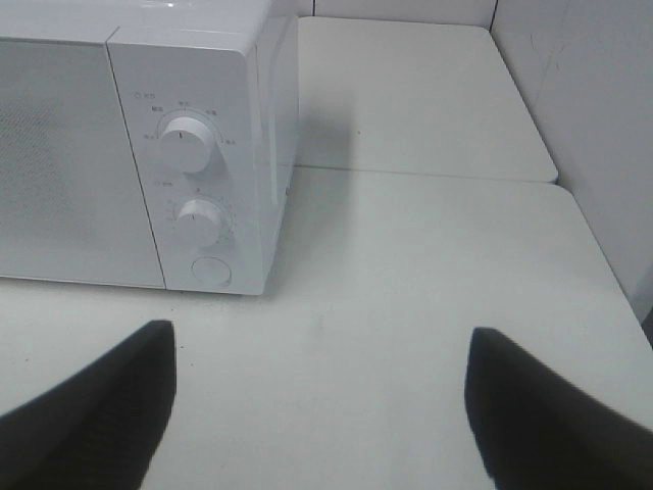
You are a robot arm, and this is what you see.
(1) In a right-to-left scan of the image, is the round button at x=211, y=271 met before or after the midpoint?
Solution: After.
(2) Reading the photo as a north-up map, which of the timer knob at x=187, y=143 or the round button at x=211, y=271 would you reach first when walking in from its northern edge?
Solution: The timer knob.
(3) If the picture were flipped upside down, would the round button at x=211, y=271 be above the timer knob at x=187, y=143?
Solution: Yes.
